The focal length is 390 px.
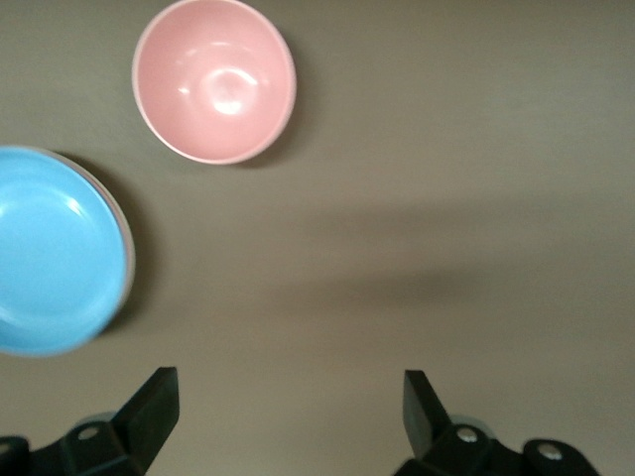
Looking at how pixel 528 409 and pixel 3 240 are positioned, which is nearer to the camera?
pixel 3 240

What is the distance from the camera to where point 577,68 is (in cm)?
38.1

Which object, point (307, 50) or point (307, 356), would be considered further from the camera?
point (307, 356)

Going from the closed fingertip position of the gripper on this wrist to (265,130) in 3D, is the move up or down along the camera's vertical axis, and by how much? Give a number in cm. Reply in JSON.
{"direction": "up", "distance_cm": 15.9}

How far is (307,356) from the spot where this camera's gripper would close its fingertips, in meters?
0.278

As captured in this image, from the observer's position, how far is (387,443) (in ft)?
1.498

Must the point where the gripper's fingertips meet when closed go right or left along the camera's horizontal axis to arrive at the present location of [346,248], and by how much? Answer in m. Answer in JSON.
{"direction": "right", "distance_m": 0.039}

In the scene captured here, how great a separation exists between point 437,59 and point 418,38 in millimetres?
28

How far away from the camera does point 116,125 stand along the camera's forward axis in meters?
0.381

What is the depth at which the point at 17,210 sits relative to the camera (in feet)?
1.257

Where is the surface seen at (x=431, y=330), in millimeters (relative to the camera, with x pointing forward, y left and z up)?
(429, -124, -102)

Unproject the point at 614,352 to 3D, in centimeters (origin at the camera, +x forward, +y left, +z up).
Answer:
(44.1, -34.2, -13.1)

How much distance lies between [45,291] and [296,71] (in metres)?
0.343

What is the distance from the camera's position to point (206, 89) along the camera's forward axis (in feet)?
1.200

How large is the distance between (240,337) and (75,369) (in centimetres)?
19.1

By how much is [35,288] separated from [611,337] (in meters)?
0.637

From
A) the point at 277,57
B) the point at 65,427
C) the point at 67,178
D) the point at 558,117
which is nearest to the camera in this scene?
the point at 277,57

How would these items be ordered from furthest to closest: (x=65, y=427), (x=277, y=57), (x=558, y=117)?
1. (x=65, y=427)
2. (x=558, y=117)
3. (x=277, y=57)

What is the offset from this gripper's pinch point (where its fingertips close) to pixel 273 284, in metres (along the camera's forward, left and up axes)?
(0.252, 0.040, 0.012)

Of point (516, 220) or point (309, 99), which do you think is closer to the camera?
point (309, 99)

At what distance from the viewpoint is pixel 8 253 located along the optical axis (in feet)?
1.283

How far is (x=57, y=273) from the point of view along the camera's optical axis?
39.4 cm

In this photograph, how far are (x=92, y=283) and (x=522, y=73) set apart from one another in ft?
1.586

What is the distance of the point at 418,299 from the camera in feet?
1.382

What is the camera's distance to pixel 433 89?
1.252 feet

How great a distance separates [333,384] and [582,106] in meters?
0.397

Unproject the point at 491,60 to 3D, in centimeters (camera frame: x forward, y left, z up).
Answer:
(37.8, -17.0, 17.7)
